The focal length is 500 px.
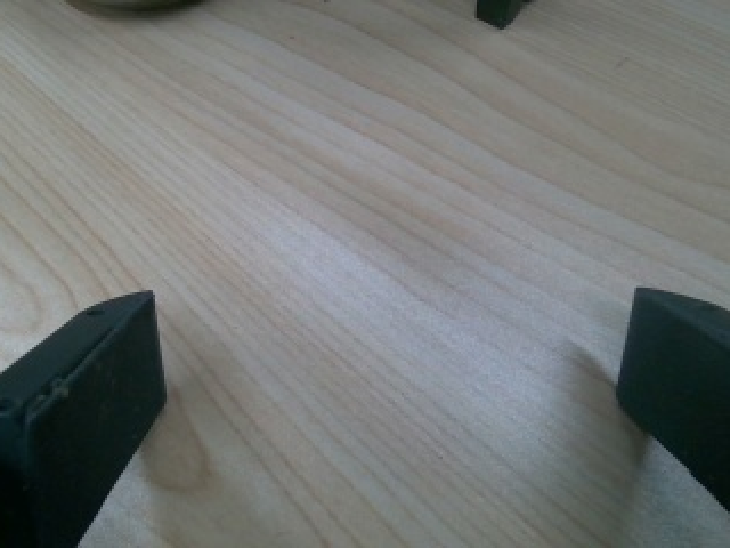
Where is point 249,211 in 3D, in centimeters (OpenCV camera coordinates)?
(-2.9, -1.6, 12.6)

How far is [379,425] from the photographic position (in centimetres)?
10.2

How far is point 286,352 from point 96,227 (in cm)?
6.0

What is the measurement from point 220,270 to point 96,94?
2.97 inches

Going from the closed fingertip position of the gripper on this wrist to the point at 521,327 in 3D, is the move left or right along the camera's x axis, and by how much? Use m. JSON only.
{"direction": "right", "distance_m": 0.032}

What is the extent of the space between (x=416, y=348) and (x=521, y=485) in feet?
0.111

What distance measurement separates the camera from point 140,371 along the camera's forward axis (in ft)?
0.242

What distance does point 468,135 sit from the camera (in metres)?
0.140

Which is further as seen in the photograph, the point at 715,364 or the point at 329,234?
the point at 329,234

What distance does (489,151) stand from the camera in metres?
0.137

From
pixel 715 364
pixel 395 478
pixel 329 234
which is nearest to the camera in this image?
pixel 715 364

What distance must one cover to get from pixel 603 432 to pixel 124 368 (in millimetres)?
91

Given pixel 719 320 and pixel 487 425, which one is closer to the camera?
pixel 719 320

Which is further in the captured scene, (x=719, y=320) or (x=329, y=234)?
(x=329, y=234)

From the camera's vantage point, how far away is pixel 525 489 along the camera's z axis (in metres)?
0.098

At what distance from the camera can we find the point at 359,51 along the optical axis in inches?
6.12

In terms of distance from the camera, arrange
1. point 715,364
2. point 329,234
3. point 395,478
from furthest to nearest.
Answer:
point 329,234 > point 395,478 > point 715,364

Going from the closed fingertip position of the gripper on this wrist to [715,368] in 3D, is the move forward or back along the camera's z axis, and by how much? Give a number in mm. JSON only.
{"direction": "back", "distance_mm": 43}

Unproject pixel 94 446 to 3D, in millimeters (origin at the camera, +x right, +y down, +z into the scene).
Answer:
(-35, 22, 62)

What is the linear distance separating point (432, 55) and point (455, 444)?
11.6cm

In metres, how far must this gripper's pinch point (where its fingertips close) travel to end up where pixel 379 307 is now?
0.002

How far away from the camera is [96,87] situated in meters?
0.146

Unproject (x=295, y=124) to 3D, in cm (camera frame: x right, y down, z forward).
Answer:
(-2.0, -4.2, 14.0)

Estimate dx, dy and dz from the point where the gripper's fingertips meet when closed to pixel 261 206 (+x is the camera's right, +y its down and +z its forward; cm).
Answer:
(-3.0, -2.4, 1.4)

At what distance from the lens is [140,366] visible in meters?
0.074

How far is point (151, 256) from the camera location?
0.118m
